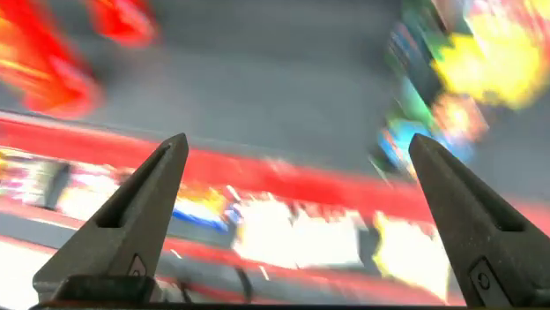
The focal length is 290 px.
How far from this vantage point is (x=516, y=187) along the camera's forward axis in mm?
252

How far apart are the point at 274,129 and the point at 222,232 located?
0.429m

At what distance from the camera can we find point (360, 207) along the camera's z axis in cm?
27.8

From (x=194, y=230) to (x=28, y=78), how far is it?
455 millimetres

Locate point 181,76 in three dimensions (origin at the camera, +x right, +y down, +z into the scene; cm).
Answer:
(-10.8, -9.0, 33.2)

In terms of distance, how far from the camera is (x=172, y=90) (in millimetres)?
319

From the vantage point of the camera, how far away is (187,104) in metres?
0.307

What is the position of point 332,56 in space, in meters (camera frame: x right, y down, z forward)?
(0.070, -0.119, 0.350)

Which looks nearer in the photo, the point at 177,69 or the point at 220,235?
the point at 177,69

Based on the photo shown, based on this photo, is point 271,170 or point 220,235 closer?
point 271,170

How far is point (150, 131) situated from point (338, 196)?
195 millimetres

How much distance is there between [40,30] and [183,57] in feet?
0.443

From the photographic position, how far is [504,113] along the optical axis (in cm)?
29.9

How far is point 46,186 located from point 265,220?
54.4 cm

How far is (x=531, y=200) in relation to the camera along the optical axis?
247 millimetres

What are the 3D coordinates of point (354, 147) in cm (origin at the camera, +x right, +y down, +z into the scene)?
(7.6, -0.7, 27.5)

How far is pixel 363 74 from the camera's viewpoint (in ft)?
1.089

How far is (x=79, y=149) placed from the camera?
0.295m

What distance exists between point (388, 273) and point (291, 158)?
18.92 inches

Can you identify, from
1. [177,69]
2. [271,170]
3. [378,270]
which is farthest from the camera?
[378,270]

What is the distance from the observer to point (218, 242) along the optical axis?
64.0 cm

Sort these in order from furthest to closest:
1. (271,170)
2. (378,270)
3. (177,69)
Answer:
(378,270) > (177,69) > (271,170)

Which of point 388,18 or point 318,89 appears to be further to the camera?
point 388,18
